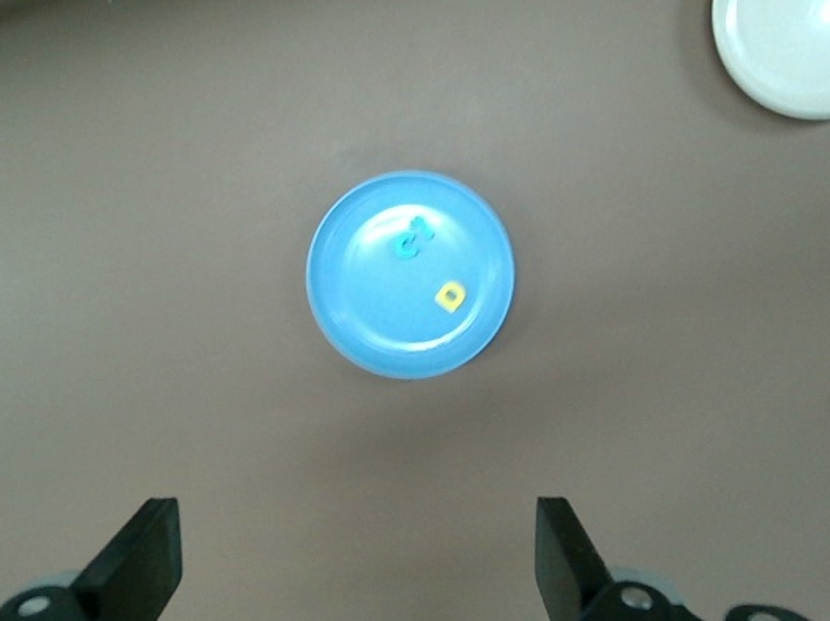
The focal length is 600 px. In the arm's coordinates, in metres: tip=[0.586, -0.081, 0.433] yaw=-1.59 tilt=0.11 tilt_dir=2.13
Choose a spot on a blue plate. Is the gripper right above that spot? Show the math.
Blue plate: pixel (412, 256)
Spot straight below the gripper: (430, 280)
Error right in the picture: about -0.016 m
Error up in the picture: about 0.023 m
Picture right, in the arm's axes = (cos(yaw), sin(yaw)) = (cos(-1.59), sin(-1.59)) = (-0.019, -1.000)
Picture up, in the arm's axes = (-sin(yaw), cos(yaw)) = (1.000, -0.019)
Move = error right * picture right + error up * picture up = -0.016 * (-0.019, -1.000) + 0.023 * (1.000, -0.019) = (0.023, 0.016) m
Goal = tip + move = (0.586, -0.081) + (0.023, 0.016) = (0.609, -0.065) m
Length of the move = sqrt(0.023^2 + 0.016^2) = 0.028 m
Lined up (within 0.02 m)? 0.028 >= 0.02, so no
